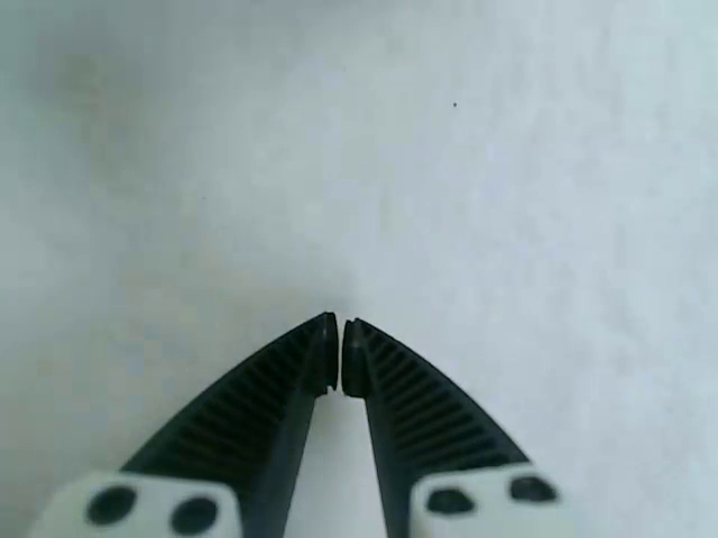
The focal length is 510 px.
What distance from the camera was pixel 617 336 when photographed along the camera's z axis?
5.33 inches

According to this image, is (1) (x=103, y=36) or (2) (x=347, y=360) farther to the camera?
(1) (x=103, y=36)

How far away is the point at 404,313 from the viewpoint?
0.14m

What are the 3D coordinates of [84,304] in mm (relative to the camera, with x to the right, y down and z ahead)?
(-74, 12, 141)

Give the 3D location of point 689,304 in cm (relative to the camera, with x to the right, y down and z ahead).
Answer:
(8.9, 1.1, 13.5)

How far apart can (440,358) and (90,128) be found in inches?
4.58

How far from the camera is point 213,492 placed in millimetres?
75

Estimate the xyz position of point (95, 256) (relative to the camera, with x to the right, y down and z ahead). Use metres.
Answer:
(-0.071, -0.002, 0.141)

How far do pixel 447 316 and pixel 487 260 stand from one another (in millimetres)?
19

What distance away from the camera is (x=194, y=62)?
145mm

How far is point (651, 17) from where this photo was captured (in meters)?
0.14

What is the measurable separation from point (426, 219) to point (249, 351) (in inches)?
2.38

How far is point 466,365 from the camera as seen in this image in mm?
136

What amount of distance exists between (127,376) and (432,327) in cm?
8.4

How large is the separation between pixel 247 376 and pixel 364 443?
0.04 m

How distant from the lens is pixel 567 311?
0.448 feet

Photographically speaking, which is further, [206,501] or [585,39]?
[585,39]

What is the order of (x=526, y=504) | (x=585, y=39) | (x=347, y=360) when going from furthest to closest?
1. (x=585, y=39)
2. (x=347, y=360)
3. (x=526, y=504)

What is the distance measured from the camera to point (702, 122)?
139 mm

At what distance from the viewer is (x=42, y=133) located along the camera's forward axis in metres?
0.14

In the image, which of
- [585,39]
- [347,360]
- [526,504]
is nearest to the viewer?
[526,504]

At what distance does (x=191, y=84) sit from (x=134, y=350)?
0.248ft
